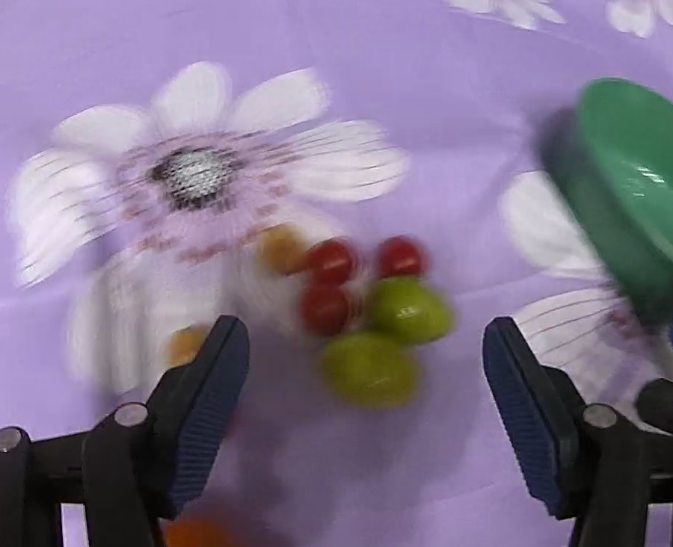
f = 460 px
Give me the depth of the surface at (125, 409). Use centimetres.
Estimated at 8.0 cm.
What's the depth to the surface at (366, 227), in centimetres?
Depth: 26.4 cm.
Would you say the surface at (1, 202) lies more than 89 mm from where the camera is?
Yes.
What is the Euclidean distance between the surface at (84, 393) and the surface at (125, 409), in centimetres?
Just about 10.8 cm.
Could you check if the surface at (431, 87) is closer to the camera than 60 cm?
Yes.
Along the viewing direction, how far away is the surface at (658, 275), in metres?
About 0.221 m.
